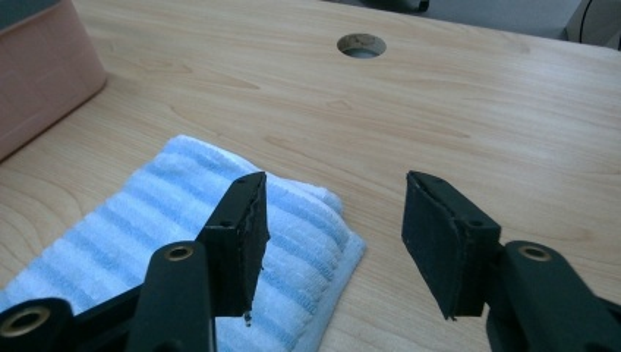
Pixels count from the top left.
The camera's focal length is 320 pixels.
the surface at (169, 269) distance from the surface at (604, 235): 9.2 in
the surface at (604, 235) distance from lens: 7.2 in
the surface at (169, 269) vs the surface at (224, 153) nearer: The surface at (169, 269)
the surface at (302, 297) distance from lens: 5.8 in
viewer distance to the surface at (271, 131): 9.6 in
